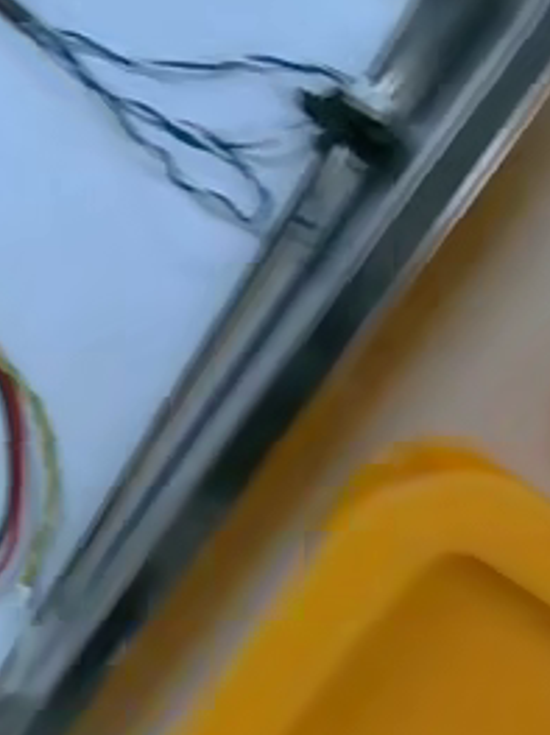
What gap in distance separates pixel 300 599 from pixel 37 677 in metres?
0.090

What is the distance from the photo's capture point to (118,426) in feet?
0.853

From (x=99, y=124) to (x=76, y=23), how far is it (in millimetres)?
22

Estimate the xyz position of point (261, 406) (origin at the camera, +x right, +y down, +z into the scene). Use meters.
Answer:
(-0.003, 0.008, 0.231)

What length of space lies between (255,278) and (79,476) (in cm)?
6.3

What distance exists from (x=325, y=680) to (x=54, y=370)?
0.337ft

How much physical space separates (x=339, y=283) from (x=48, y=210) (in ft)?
0.239

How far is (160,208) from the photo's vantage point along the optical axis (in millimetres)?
252

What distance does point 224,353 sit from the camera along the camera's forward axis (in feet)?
0.836

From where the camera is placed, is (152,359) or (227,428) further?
(152,359)

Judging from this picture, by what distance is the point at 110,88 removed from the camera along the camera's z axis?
24.9 centimetres

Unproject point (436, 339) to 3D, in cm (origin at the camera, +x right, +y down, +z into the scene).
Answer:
(3.6, -0.6, 25.6)

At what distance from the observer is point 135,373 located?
25.8cm

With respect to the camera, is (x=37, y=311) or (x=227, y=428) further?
(x=37, y=311)

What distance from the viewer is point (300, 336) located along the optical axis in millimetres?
228

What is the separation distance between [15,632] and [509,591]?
0.395 ft

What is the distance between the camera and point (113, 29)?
247 millimetres

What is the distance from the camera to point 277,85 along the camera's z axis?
0.813 feet

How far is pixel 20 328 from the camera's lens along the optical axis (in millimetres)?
257

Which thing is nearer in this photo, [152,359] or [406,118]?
[406,118]

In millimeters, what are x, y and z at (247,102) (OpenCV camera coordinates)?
(-7, -58, 249)
